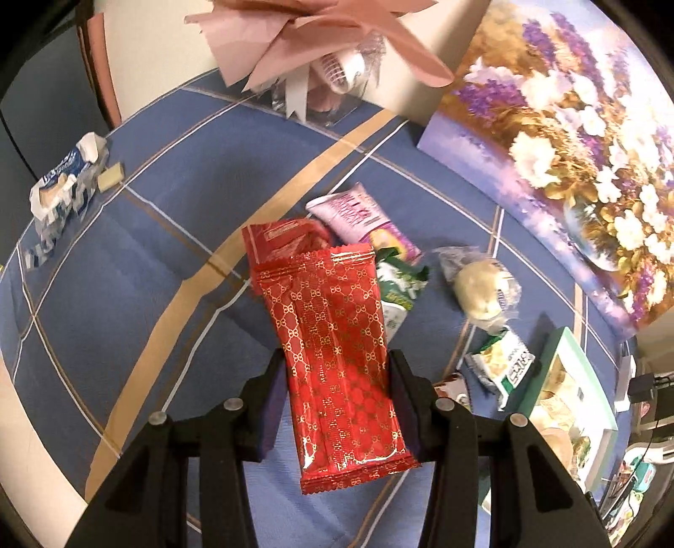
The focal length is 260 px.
I want to know how far the red pack at (x=333, y=337) is from the camera.
About 10.6 cm.
Which is at less depth: the spot at (x=502, y=349) or the spot at (x=453, y=415)?
The spot at (x=453, y=415).
Out of the spot at (x=391, y=69) and the spot at (x=434, y=458), which is closer in?
The spot at (x=434, y=458).
For this image, determine the depth of the spot at (x=167, y=131).
About 27.5 cm.
For this image, determine the depth of the spot at (x=406, y=222).
About 26.7 cm.
What distance separates the spot at (x=400, y=261) from the camera?
About 19.1 cm.
How much is the distance from the spot at (x=453, y=415) to the red pack at (x=333, y=337)?
About 5.7 cm.
